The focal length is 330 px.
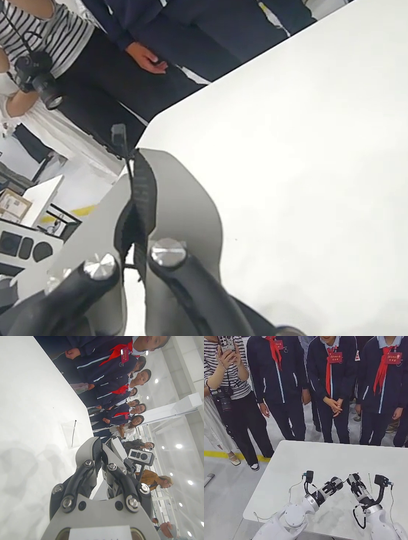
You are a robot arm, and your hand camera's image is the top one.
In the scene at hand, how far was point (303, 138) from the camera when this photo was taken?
32.8 cm

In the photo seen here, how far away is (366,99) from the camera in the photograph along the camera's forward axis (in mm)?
301

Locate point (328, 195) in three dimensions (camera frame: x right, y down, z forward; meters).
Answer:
(0.094, 0.022, 0.271)

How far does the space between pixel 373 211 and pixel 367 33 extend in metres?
0.205

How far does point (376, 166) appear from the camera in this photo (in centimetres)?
25.6

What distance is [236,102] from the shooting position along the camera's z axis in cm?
46.9

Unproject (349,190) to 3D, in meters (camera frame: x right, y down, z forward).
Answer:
(0.105, 0.017, 0.260)

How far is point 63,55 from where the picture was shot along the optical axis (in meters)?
1.037

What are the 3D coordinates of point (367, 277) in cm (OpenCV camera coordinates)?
(9.7, 6.7, 21.4)

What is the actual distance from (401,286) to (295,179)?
123 mm

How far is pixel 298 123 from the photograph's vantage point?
347 millimetres

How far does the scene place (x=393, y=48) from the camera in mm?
315

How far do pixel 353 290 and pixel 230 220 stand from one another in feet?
0.453

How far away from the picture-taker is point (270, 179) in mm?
327

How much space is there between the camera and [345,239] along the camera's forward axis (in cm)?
23.9

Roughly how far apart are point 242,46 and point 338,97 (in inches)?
24.27
